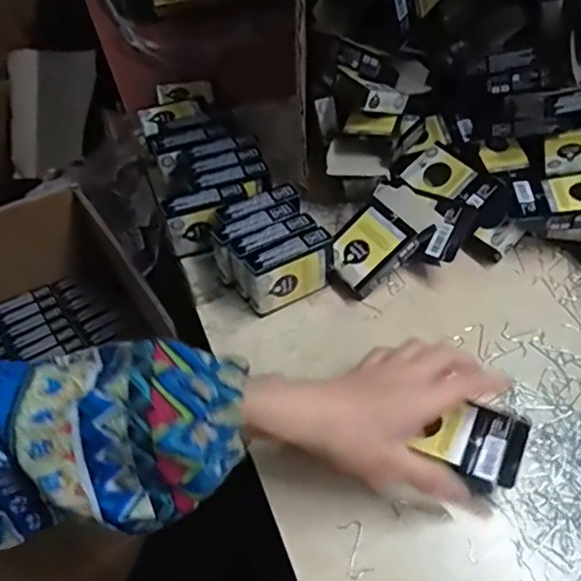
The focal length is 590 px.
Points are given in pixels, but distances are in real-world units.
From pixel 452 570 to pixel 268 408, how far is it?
16.1 centimetres

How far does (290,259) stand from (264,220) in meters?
0.051

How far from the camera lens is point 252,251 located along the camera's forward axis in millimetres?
469

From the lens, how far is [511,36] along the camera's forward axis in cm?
56.4

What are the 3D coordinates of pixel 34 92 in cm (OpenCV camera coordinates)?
(-53.8, -41.6, 130.0)

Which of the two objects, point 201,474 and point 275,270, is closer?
point 201,474

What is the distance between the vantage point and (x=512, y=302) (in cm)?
49.5

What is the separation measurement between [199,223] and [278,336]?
0.408 ft

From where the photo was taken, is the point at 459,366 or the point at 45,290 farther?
the point at 45,290

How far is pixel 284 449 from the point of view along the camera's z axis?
415mm

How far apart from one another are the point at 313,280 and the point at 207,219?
0.354 feet

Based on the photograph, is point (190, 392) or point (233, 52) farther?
point (233, 52)

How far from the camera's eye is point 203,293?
517 mm

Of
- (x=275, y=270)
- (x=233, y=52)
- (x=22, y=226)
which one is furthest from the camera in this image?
(x=233, y=52)

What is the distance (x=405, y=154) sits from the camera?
566 mm

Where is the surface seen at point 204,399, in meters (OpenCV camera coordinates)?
(-0.048, 0.062, 0.328)

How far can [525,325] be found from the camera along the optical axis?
1.574 ft

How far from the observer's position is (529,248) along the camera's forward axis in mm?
534

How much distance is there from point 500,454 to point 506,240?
21.5cm

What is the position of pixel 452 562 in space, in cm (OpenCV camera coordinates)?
(10.4, 17.5, 36.1)

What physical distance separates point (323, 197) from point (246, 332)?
0.589ft

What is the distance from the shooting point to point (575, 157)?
0.535 m

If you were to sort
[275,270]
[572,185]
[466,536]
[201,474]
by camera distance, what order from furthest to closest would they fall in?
[572,185] → [275,270] → [466,536] → [201,474]
